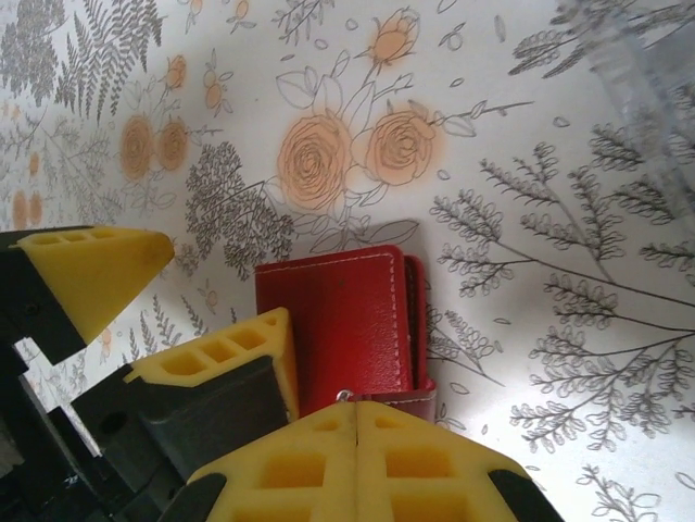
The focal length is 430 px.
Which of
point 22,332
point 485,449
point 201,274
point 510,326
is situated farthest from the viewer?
point 201,274

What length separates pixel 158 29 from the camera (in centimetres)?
24.2

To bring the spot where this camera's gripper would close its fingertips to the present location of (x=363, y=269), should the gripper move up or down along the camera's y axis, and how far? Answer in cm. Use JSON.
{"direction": "up", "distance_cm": 3.3}

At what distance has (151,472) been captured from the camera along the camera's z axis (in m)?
0.108

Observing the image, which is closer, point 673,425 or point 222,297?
point 673,425

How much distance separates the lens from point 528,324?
12.6 centimetres

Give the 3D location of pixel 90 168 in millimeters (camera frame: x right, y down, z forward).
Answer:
(-185, -66, 298)

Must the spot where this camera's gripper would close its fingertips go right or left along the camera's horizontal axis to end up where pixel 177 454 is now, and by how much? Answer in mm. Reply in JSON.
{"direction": "left", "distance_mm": 46}

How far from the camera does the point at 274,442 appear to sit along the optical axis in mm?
73

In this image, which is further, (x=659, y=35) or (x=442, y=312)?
(x=442, y=312)

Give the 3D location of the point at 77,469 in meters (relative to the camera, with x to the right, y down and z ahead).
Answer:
(-0.079, 0.060, 0.121)

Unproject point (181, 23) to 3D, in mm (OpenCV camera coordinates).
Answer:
(-92, -129, 228)

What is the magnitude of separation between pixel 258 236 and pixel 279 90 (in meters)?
0.065

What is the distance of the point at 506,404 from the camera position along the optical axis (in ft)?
0.428

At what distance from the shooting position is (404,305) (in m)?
0.138

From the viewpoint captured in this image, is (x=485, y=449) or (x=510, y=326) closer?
(x=485, y=449)

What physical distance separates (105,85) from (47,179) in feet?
0.393

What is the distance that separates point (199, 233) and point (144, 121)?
0.087 m

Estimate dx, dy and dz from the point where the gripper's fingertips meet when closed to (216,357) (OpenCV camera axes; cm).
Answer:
(-4.3, -0.5, 3.9)

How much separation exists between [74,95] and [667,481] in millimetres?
394

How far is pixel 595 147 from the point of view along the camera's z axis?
0.114 m

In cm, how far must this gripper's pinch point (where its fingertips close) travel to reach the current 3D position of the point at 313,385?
6.5

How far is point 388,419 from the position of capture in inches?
3.20

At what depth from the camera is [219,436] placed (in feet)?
0.380

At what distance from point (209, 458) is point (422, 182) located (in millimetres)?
107

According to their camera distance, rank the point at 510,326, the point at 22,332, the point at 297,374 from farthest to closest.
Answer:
the point at 22,332
the point at 297,374
the point at 510,326

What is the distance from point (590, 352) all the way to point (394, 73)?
0.364ft
